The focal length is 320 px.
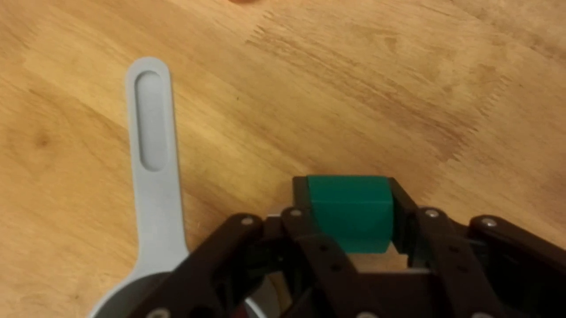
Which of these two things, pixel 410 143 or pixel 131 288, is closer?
pixel 131 288

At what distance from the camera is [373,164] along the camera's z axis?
0.18 metres

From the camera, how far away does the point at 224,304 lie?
9.7 cm

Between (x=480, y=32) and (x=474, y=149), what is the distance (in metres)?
0.06

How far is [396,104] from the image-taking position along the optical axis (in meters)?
0.18

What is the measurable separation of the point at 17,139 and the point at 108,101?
0.06 metres

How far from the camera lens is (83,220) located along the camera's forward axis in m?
0.19

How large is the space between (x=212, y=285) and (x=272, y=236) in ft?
0.11

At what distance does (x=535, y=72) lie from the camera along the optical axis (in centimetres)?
17.6

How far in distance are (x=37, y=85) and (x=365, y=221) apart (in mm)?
202

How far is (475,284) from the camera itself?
8.1 cm

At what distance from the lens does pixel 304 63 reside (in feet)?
0.60

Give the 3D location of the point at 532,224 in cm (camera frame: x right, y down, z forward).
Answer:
(13.6, 3.5, 17.8)

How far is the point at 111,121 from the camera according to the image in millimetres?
190

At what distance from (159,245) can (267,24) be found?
0.13 m

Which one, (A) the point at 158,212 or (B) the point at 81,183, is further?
(B) the point at 81,183

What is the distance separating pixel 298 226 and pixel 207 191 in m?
0.09

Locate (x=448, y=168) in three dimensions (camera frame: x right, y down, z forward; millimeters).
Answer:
(91, 4, 180)

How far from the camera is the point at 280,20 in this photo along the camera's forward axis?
7.23 inches

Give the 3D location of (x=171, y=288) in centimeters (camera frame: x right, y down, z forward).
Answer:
(-3.0, 3.4, 8.7)
